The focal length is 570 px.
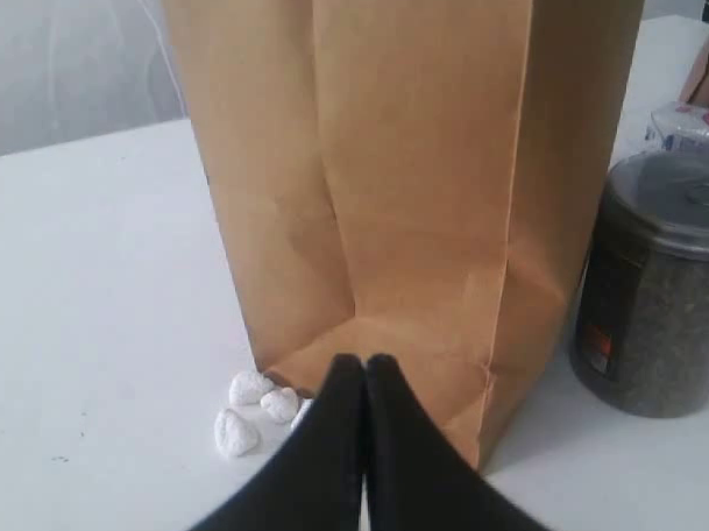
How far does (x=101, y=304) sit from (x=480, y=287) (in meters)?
0.296

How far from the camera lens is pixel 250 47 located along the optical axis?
0.196 m

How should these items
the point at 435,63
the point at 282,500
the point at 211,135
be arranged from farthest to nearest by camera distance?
the point at 211,135, the point at 435,63, the point at 282,500

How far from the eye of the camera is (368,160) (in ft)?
0.656

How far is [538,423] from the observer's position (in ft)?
0.983

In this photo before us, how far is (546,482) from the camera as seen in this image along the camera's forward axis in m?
0.272

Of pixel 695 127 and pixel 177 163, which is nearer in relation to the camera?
pixel 695 127

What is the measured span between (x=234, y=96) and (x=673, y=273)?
19.7cm

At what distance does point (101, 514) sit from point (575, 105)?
26.9cm

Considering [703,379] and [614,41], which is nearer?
[614,41]

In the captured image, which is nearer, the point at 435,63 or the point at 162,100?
the point at 435,63

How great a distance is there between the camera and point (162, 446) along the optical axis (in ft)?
1.001

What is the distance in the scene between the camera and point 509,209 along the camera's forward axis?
189 millimetres

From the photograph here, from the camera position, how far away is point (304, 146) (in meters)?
0.210

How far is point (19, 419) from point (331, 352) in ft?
0.601

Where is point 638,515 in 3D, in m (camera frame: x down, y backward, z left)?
(0.109, -0.257, -0.124)

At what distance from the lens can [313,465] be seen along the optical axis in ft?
0.255

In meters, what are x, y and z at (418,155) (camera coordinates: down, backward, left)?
(-0.037, -0.190, -0.021)

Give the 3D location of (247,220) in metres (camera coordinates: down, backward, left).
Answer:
(-0.020, -0.255, 0.048)

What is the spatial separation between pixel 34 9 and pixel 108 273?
0.388 m

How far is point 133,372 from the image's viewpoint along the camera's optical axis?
351mm

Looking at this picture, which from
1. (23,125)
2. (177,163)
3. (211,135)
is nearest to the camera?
(211,135)

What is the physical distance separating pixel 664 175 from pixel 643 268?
5.1cm
